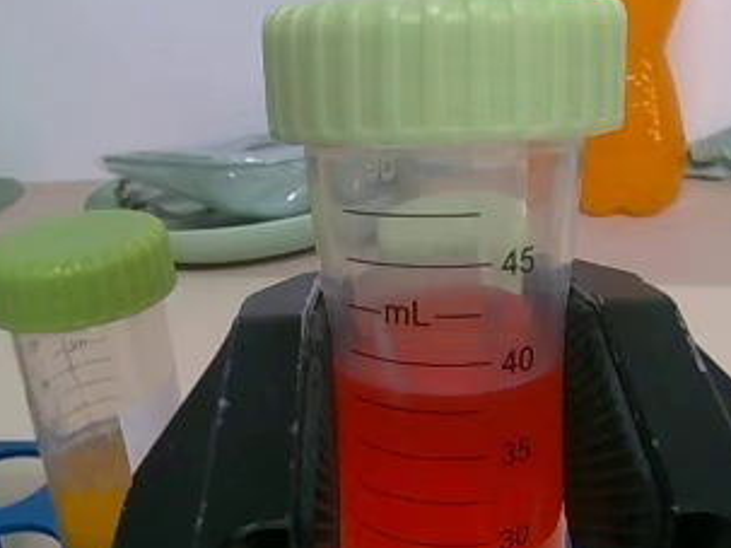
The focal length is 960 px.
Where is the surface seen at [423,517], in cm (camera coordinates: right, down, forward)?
(0.6, 2.4, 9.4)

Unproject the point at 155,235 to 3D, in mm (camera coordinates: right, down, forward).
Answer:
(-36, -7, 163)

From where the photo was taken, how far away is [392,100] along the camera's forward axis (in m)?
0.077

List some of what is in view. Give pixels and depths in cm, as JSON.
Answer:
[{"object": "red tube", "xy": [442, 440], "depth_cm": 9.1}]

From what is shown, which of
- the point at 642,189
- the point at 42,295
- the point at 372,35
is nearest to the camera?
the point at 372,35

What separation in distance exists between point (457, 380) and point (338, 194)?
0.80 inches

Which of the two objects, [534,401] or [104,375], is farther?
[104,375]

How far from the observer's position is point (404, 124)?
77 mm

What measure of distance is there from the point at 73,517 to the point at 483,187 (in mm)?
125

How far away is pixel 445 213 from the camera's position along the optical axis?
83mm

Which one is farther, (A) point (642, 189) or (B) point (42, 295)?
(A) point (642, 189)

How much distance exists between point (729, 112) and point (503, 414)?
1.716ft

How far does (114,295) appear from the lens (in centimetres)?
15.6

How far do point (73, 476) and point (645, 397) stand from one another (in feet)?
0.407

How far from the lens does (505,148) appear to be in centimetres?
8.1

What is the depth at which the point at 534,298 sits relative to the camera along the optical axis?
3.45 inches

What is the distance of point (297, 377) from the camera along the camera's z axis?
0.080 metres

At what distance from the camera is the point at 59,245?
0.534 ft
